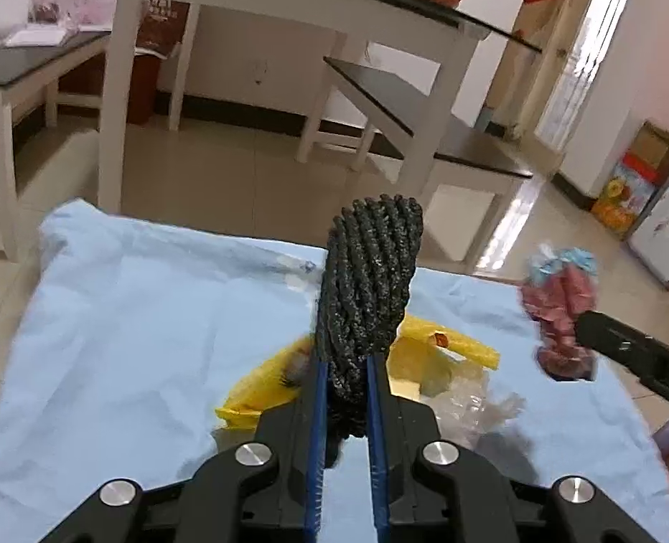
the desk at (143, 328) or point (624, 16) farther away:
Point (624, 16)
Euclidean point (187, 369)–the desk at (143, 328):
4cm
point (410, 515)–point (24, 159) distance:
166cm
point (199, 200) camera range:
137cm
